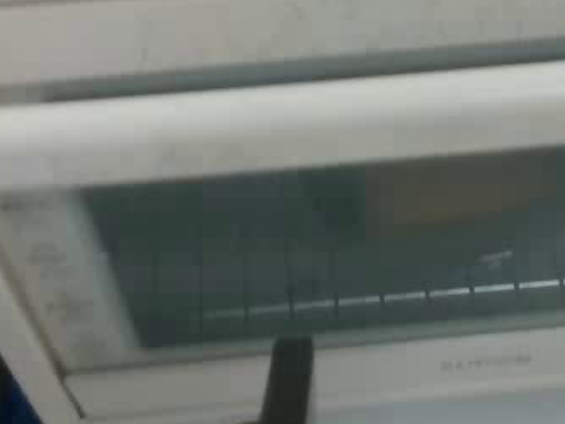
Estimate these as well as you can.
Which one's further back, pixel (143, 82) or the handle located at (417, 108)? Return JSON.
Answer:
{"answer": "pixel (143, 82)"}
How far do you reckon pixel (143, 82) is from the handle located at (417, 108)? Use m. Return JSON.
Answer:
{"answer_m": 0.094}
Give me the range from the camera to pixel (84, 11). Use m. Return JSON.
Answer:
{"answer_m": 0.304}
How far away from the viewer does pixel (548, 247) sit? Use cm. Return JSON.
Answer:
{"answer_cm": 43.7}
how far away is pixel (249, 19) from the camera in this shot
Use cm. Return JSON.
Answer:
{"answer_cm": 30.8}
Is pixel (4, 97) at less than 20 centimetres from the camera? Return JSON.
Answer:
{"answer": false}
